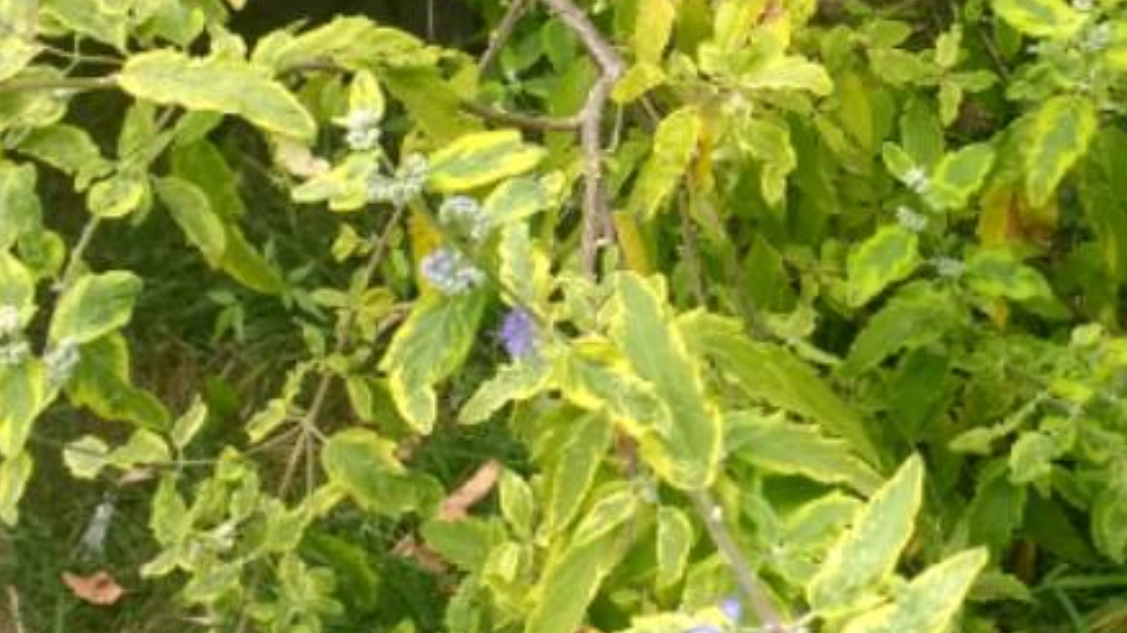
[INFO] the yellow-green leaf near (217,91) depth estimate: 1175 mm.
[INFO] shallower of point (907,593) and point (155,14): Point (907,593).
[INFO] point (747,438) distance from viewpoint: 1150 mm.
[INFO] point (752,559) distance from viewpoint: 1134 mm.
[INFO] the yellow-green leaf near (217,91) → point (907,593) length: 308 mm.
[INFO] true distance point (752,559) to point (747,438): 42 mm.
